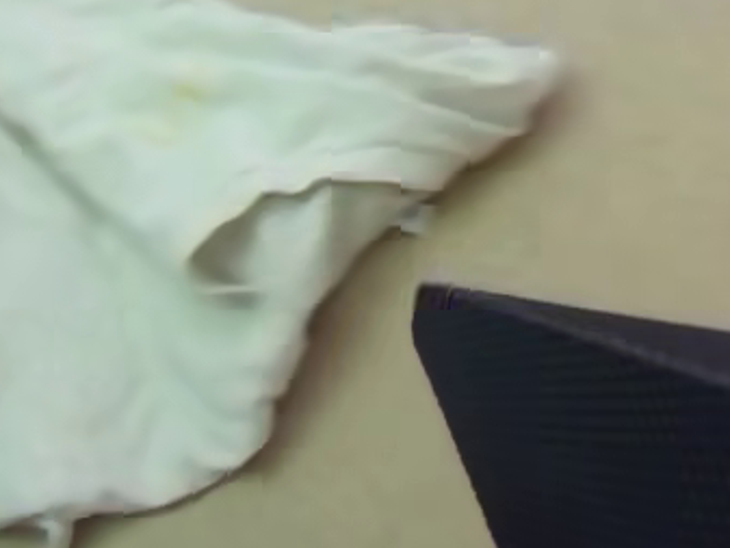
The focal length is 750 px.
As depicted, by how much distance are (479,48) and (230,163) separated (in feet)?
0.398

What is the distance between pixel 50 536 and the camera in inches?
11.53

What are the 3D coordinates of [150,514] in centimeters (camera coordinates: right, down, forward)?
(-8.7, 10.8, 30.4)

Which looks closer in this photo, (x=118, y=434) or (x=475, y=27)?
(x=118, y=434)

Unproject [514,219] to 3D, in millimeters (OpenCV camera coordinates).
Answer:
(66, -22, 323)

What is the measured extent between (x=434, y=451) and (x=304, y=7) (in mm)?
257

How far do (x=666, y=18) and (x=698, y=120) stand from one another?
0.063m

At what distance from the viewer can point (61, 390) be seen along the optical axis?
0.321 m

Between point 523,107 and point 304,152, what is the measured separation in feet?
0.326

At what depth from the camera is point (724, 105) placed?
0.318 m

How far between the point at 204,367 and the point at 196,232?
62mm

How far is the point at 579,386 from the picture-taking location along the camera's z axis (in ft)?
0.255

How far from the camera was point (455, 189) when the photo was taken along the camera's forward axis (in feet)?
1.100

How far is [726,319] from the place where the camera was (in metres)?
0.282

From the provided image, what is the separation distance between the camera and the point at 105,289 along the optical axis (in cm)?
35.1

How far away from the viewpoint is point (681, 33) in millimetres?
338

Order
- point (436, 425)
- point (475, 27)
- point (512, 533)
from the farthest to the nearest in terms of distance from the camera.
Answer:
point (475, 27) → point (436, 425) → point (512, 533)

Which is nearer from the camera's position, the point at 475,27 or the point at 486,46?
the point at 486,46

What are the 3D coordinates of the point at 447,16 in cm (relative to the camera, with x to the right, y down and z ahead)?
(4.7, -13.3, 37.8)

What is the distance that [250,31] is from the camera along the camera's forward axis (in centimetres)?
34.2

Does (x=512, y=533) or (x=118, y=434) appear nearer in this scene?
(x=512, y=533)

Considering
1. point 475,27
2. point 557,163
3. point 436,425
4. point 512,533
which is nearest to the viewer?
point 512,533

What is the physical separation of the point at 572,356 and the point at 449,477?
219 millimetres
